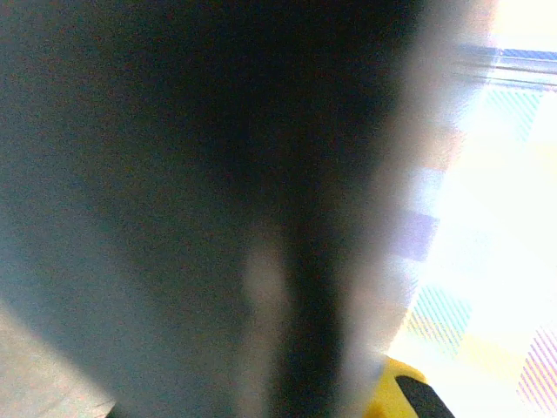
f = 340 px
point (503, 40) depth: 0.55 metres
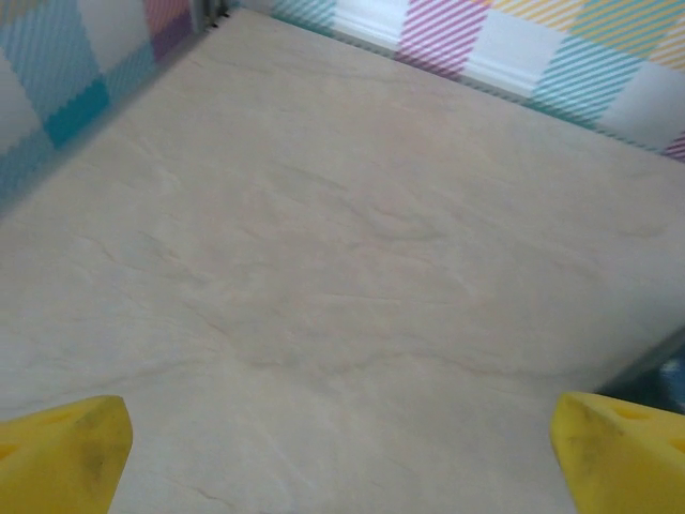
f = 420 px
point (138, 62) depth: 0.49 metres
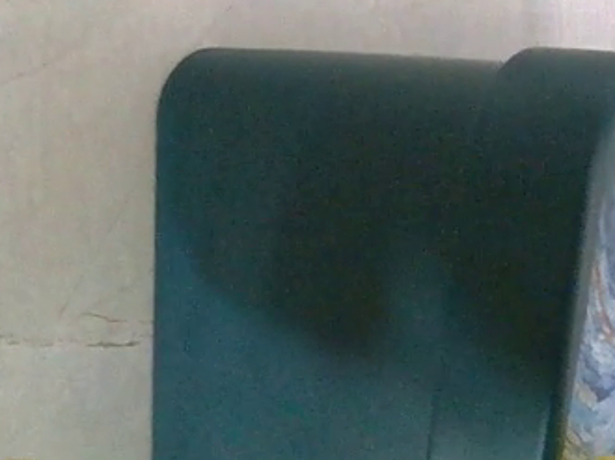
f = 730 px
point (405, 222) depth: 0.09 metres
